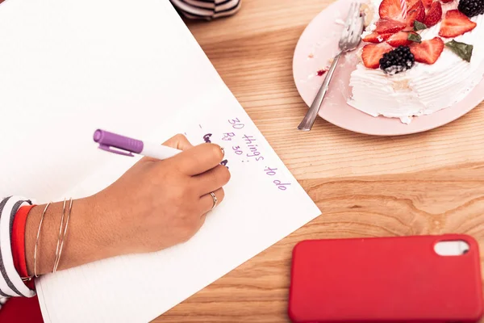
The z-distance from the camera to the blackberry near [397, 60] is 66.4 centimetres.
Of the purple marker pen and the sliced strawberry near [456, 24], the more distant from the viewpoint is the sliced strawberry.
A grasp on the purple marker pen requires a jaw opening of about 1.4 centimetres.
